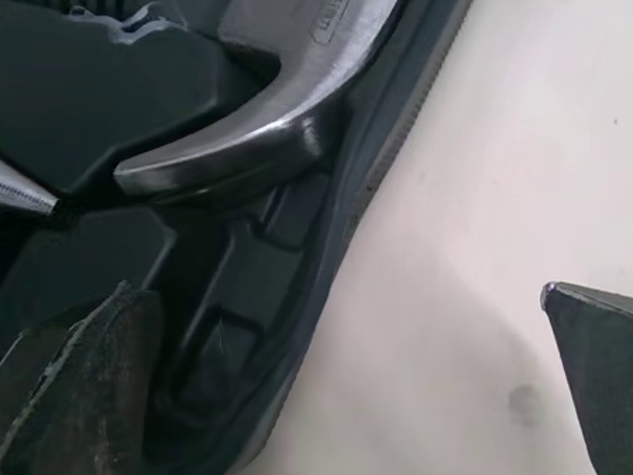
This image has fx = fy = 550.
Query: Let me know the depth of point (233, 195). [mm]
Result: 123 millimetres
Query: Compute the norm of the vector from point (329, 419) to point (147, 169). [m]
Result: 0.07 metres
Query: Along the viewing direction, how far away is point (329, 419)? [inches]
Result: 5 inches
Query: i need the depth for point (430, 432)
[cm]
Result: 12 centimetres
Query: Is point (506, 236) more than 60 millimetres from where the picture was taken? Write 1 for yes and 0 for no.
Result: 1
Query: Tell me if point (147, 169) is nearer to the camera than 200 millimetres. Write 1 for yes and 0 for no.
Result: 1
